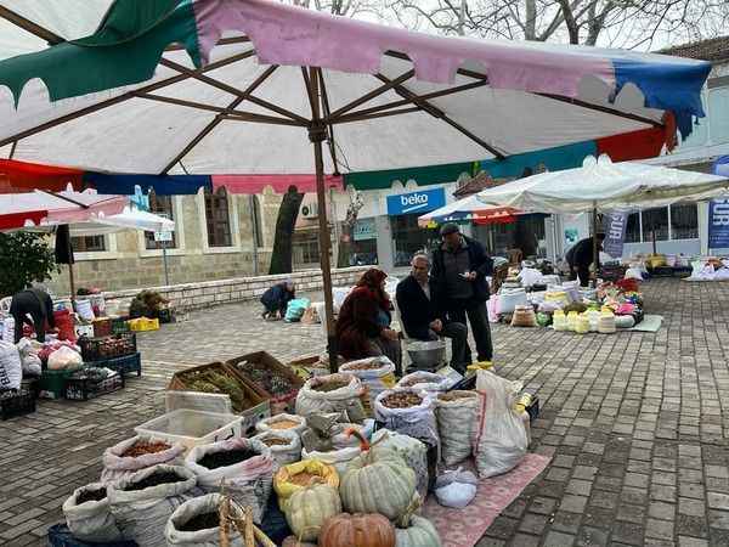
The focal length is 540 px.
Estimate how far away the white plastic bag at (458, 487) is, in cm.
342.2
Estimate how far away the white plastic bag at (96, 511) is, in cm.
261.1
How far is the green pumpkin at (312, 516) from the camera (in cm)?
256.6
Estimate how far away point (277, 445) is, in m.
3.128
